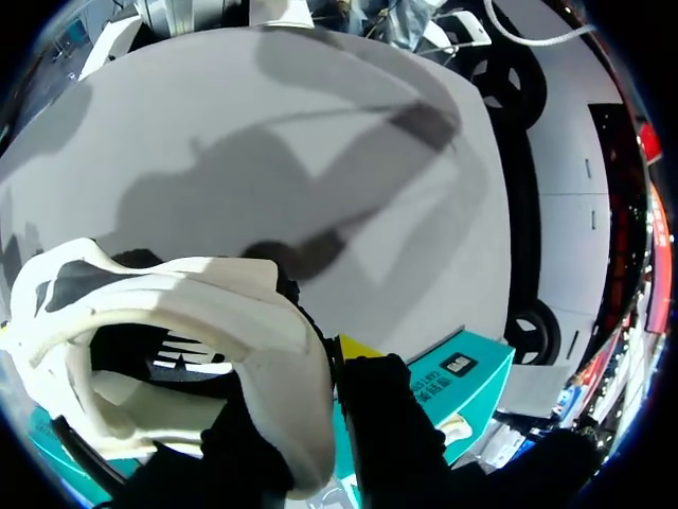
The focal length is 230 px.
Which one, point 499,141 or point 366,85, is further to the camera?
point 499,141

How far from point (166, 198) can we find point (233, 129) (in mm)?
113

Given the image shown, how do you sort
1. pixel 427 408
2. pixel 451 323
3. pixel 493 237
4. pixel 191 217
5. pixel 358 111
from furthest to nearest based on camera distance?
pixel 493 237 → pixel 451 323 → pixel 358 111 → pixel 427 408 → pixel 191 217

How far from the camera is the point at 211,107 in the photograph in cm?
20.6

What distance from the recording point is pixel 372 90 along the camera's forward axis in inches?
11.38

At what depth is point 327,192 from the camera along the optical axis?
275 millimetres

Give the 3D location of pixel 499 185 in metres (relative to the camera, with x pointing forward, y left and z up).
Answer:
(0.457, -0.450, 0.184)

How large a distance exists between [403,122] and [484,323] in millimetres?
511

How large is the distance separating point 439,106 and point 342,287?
0.41m

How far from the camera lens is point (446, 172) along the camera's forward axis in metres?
0.36

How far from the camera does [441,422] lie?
0.21 metres

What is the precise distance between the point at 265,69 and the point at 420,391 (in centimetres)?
52.6

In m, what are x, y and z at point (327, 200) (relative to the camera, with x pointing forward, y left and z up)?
(0.276, 0.005, 0.066)

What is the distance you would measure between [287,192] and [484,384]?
0.40m

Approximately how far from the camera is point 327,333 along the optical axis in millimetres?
289

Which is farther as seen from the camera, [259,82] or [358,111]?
[358,111]

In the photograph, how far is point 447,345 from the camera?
0.38 m

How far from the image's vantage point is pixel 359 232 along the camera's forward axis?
296 millimetres

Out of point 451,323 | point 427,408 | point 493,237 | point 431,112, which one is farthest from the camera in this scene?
point 493,237

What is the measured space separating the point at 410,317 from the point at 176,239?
1.168 ft

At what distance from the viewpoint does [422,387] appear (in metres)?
0.29

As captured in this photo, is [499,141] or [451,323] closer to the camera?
[451,323]

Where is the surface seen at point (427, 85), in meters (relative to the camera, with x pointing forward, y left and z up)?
(0.337, -0.199, 0.350)
